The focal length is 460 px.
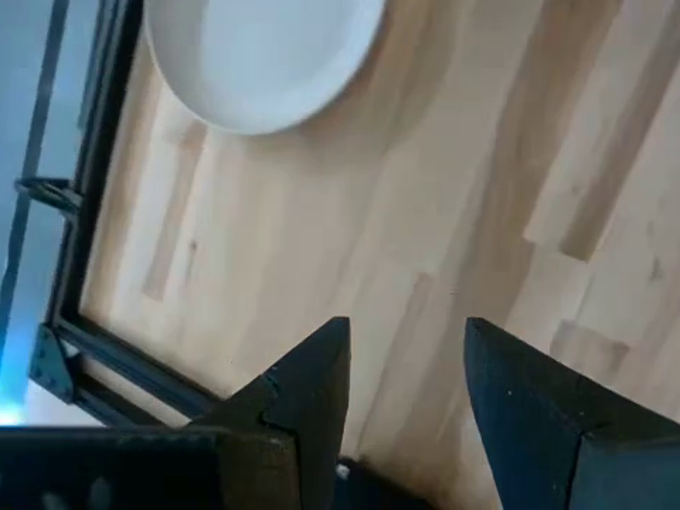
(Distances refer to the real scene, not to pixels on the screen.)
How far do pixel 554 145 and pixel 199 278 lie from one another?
303 mm

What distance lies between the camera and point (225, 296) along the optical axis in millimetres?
400

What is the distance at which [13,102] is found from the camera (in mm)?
1797

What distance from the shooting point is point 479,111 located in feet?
1.00

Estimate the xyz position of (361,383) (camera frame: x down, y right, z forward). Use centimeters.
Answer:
(9.9, 1.8, 35.5)

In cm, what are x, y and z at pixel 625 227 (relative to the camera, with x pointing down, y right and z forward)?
(-1.7, 17.9, 27.4)

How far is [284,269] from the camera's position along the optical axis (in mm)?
375

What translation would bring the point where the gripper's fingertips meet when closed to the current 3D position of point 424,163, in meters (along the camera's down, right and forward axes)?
(-0.085, 0.043, 0.214)

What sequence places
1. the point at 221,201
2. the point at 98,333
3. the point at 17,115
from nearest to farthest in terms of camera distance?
the point at 221,201 → the point at 98,333 → the point at 17,115

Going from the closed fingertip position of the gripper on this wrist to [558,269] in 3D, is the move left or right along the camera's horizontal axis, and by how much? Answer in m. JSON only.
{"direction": "right", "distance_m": 0.126}

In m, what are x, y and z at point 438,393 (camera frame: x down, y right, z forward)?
(0.101, 0.072, 0.331)

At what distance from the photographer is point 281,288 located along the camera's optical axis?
0.38 m

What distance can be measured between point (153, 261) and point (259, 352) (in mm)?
133

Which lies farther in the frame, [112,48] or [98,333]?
[98,333]

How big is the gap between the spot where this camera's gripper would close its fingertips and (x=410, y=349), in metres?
0.24

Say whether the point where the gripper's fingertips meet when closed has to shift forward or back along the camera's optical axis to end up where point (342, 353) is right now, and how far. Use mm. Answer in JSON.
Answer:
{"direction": "back", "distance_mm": 21}

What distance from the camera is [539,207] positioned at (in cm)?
29.4

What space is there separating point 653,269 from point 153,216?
396mm

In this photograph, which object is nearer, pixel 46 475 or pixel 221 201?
pixel 46 475

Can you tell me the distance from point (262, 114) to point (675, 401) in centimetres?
34.8

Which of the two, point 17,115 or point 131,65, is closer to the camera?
point 131,65

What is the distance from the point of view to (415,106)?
0.32m

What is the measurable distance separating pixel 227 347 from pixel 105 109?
0.24 metres

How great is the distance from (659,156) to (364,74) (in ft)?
0.67

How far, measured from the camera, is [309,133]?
357 millimetres

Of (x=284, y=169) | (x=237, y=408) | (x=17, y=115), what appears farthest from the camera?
(x=17, y=115)

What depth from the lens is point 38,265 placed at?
1.77 metres
